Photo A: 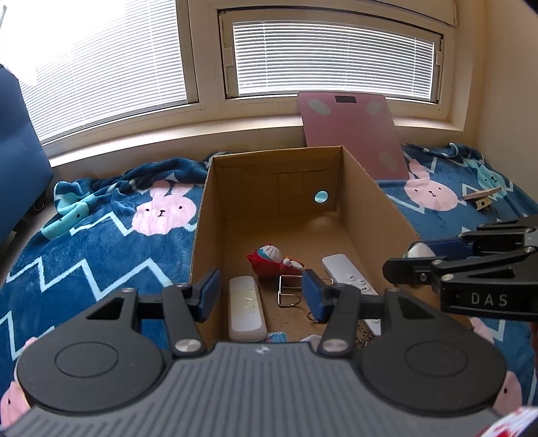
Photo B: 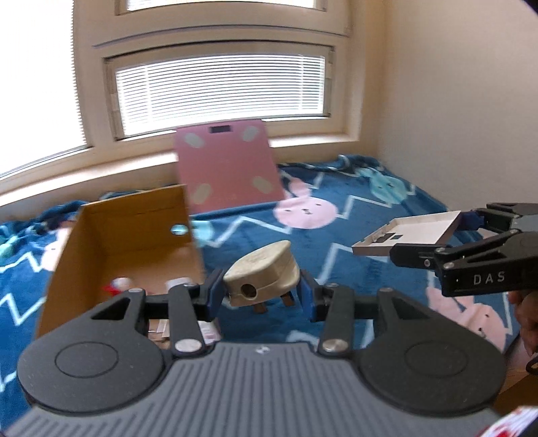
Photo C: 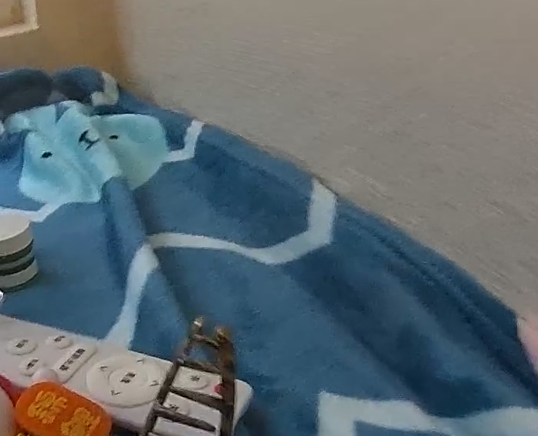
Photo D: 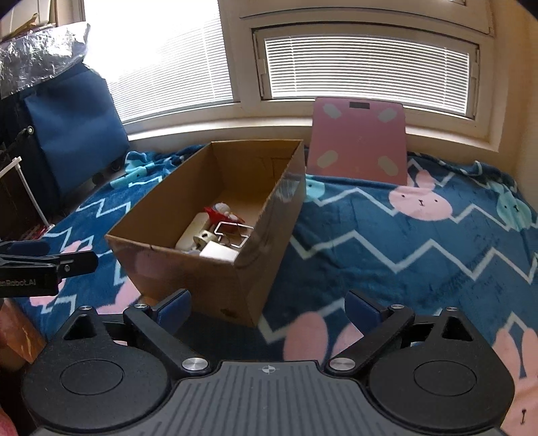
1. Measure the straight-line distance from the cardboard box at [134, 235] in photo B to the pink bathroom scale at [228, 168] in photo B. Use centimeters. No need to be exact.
30 cm
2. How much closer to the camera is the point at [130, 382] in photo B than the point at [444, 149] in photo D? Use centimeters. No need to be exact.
50 cm
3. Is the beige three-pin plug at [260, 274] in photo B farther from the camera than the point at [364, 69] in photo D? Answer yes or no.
No
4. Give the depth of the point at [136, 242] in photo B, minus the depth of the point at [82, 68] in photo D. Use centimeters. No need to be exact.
-8 cm
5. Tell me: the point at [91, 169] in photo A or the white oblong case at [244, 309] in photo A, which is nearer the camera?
The white oblong case at [244, 309] in photo A
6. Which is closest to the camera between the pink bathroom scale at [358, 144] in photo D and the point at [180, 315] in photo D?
The point at [180, 315] in photo D
